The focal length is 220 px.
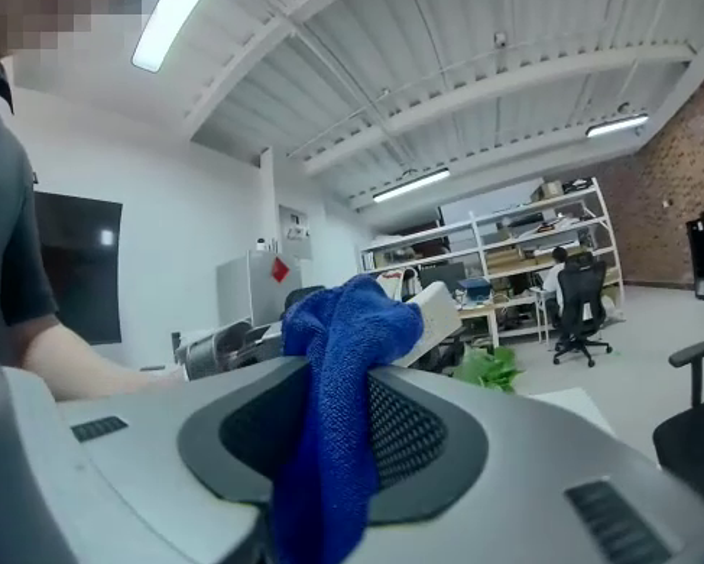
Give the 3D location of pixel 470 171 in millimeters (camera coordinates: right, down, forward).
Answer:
(2063, -1829, 3194)

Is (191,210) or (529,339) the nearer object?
(191,210)

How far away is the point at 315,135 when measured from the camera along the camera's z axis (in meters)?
2.110

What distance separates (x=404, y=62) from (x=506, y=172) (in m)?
2.711

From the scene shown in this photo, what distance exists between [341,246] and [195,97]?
8.832 ft

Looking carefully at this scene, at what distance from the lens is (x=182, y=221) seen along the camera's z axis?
4.798 ft

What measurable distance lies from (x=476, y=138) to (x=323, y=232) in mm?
2527

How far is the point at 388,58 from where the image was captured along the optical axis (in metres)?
1.233

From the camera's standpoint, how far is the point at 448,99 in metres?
1.626

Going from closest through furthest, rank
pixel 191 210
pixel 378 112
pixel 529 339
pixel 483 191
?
pixel 191 210 < pixel 378 112 < pixel 529 339 < pixel 483 191

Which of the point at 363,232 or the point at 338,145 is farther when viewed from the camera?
the point at 363,232

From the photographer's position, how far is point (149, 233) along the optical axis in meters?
1.230

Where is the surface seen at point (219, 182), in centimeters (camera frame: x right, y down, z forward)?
(-129.7, -93.9, 176.4)

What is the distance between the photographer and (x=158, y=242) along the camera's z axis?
1.290 meters

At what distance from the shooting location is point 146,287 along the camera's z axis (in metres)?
1.205

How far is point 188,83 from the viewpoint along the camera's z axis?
1.029 metres

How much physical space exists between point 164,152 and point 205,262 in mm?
1054
